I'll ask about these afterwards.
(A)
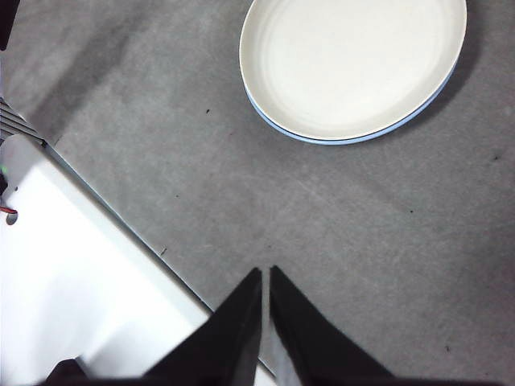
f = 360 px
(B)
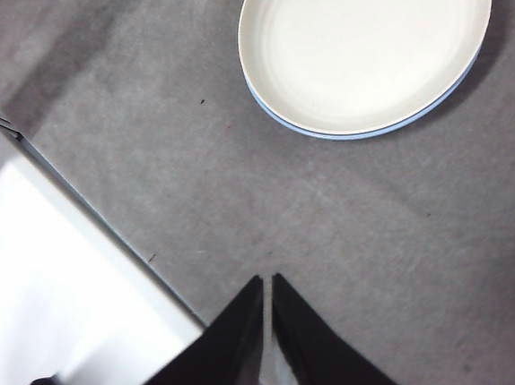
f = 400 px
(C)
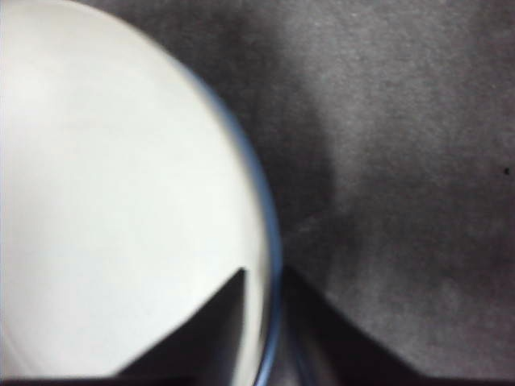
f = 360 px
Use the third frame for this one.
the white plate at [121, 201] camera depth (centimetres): 16.5
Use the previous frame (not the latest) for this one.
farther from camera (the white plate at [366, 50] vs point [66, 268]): point [66, 268]
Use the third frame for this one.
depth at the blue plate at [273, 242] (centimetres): 13.4
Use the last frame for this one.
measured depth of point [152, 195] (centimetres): 15.8
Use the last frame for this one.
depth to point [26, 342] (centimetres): 18.7
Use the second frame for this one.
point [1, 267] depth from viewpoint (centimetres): 43.2
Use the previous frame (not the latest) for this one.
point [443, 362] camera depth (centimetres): 27.7
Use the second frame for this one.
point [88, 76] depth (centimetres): 46.1
